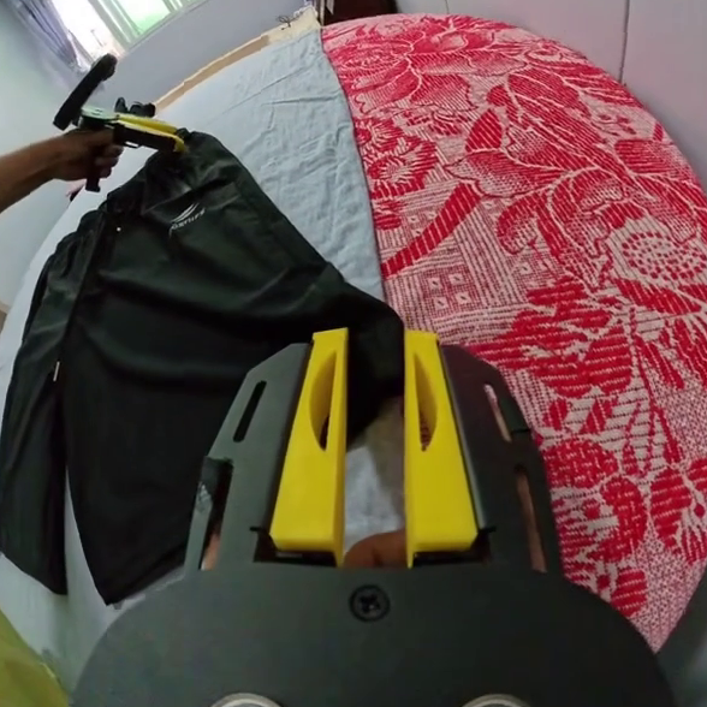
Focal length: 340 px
How much distance separates the camera from the point at x=554, y=439?
=> 17.9 centimeters
Along the viewing direction, how far away is the point at x=665, y=500?
=> 13.6 centimeters
Camera distance of the point at x=630, y=108?
=> 24.6 centimeters
Depth reading at the point at x=522, y=259?
=> 23.4 centimeters
